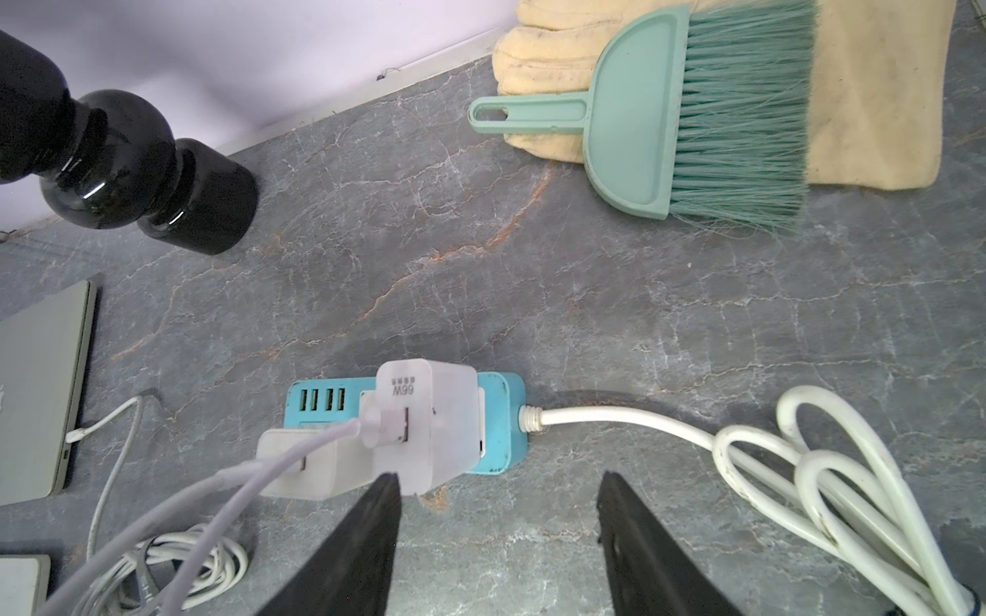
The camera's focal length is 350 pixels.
the black plant pot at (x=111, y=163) left-right relation to gripper - left
forward reach from the gripper tips to the black plant pot - 19.8 cm
the blue power strip sideways correction - left by 11.0 cm
the blue power strip forward separation from fingertips along the tool axis - 10.9 cm
